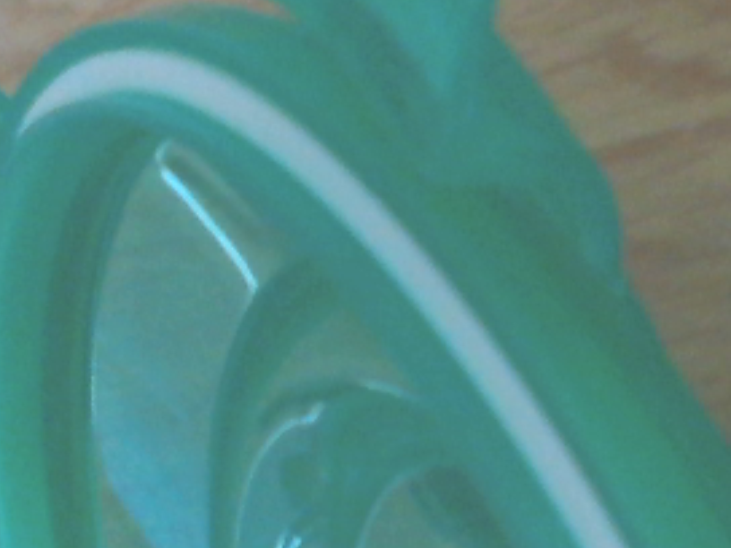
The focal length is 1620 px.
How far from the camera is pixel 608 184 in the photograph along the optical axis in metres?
0.186

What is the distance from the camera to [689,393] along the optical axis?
0.559ft

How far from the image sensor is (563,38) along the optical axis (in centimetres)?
19.5

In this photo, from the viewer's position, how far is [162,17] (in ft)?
0.875

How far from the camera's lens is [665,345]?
0.176m

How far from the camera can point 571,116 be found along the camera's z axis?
192 millimetres

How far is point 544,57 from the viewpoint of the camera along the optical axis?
0.647 ft
